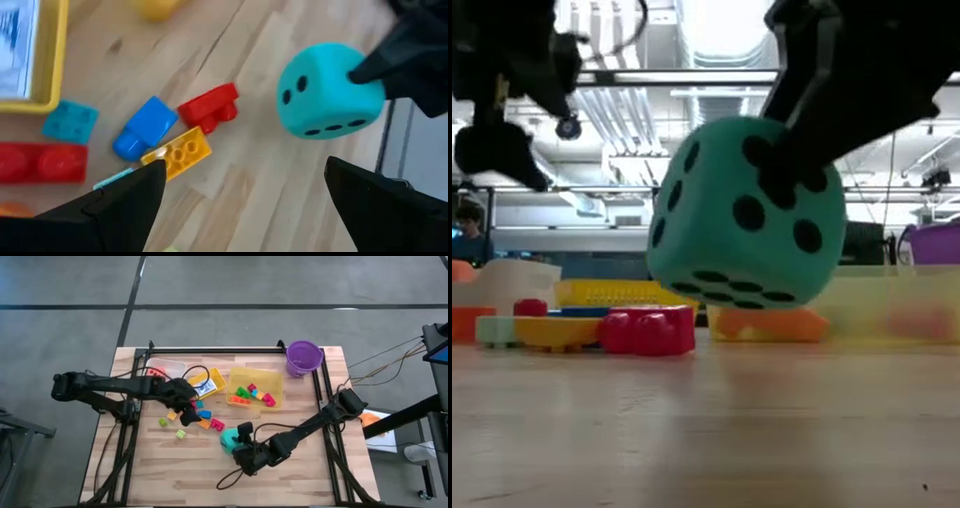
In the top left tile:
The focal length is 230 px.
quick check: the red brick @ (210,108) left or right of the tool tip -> left
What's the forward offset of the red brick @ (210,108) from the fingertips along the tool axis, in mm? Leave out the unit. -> 134
